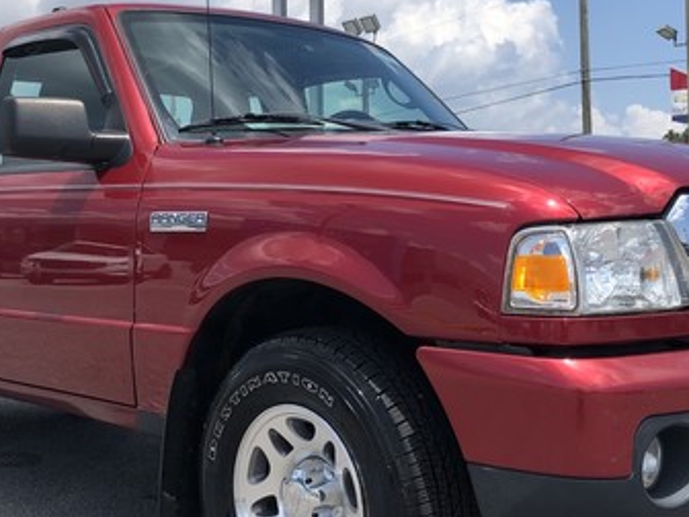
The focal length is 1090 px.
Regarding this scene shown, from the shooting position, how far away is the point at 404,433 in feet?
8.91

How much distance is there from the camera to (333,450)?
2.95 m

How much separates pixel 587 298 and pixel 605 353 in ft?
0.45

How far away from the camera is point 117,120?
3715 mm

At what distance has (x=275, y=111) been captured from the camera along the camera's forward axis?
3.82m

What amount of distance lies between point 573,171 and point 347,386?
0.79 meters

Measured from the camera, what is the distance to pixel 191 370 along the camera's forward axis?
3343 millimetres

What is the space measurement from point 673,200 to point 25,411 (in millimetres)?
5130

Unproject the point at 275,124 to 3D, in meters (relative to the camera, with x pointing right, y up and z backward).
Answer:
(-0.24, 0.46, -3.72)

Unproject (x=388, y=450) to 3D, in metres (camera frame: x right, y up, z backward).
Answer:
(0.11, -0.47, -2.72)

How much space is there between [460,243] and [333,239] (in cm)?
40

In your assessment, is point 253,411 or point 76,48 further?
point 76,48

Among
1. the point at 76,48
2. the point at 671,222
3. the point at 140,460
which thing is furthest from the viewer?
the point at 140,460

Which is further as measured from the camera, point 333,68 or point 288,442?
point 333,68

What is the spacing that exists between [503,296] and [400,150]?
63 centimetres

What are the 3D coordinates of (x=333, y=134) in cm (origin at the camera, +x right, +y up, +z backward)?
(-4, 42, -364)

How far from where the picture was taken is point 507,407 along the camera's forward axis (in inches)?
101

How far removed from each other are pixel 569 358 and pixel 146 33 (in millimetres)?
2106

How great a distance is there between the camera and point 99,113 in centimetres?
385

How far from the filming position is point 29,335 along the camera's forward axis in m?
3.92

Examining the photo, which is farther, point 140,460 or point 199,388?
point 140,460

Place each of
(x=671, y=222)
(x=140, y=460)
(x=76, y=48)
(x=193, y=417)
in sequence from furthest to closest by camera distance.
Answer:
1. (x=140, y=460)
2. (x=76, y=48)
3. (x=193, y=417)
4. (x=671, y=222)

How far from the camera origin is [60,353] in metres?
3.81
